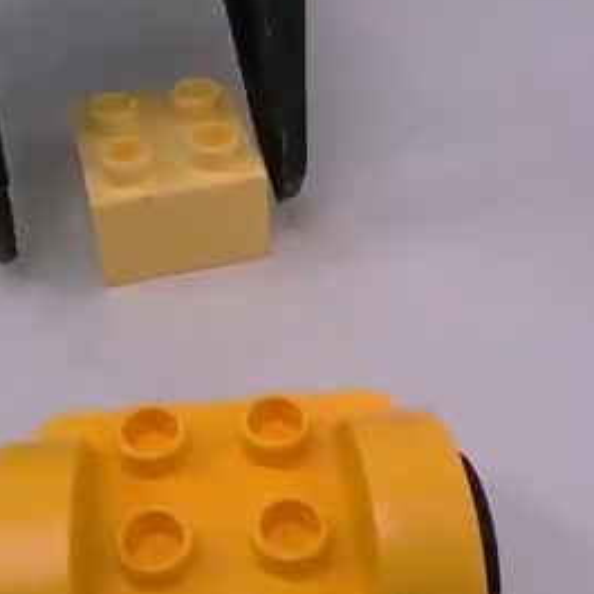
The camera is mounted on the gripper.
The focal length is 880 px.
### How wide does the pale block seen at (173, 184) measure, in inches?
1.2 inches

